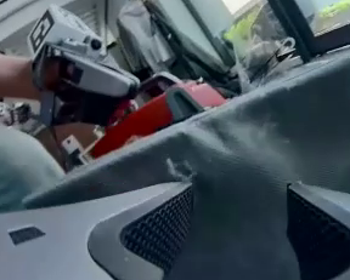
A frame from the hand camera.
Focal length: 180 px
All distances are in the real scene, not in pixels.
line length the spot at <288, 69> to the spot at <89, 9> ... 356 centimetres
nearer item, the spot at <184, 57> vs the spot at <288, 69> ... the spot at <288, 69>
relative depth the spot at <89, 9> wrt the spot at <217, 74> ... 128 centimetres
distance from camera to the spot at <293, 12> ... 93 centimetres
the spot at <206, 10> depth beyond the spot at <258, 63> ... 34 centimetres
